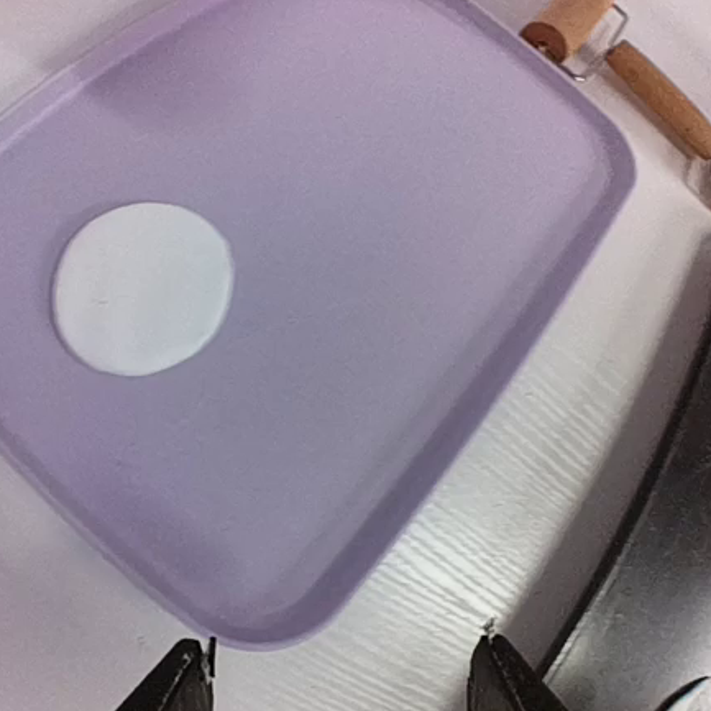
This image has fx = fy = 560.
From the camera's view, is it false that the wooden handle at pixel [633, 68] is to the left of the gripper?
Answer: Yes
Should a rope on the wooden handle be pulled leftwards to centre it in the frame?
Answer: Yes
